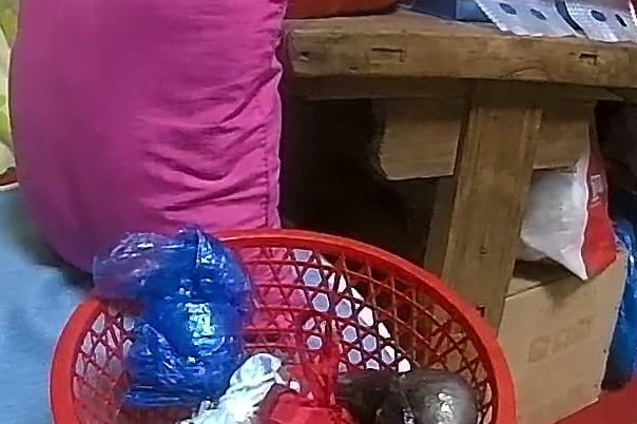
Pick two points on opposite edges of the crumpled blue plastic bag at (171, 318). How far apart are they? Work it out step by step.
Physical size ≈ 7.4 cm
Edges: (128, 331), (252, 295)
Size in pixels = sqrt((252 - 128)^2 + (331 - 295)^2) = 129 px
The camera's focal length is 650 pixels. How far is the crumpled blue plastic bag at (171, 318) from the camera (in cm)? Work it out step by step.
Distance = focal length * physical size / size in pixels = 650 * 7.4 / 129 = 37.3 cm
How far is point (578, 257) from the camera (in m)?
0.778
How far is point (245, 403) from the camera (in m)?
0.344
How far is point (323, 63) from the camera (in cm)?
47.3
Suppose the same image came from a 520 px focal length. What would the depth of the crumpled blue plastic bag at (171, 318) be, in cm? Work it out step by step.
Distance = focal length * physical size / size in pixels = 520 * 7.4 / 129 = 29.8 cm
